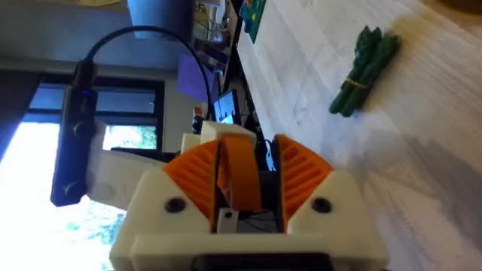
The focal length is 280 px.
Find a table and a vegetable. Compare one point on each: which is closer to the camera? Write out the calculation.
Table: pixel (422, 121), depth ≈ 22.9 cm
Vegetable: pixel (367, 70), depth ≈ 27.3 cm
Comparison: 22.9 < 27.3
Answer: table
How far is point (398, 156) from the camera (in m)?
0.253
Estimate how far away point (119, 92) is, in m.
3.235
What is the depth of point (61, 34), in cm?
275.2
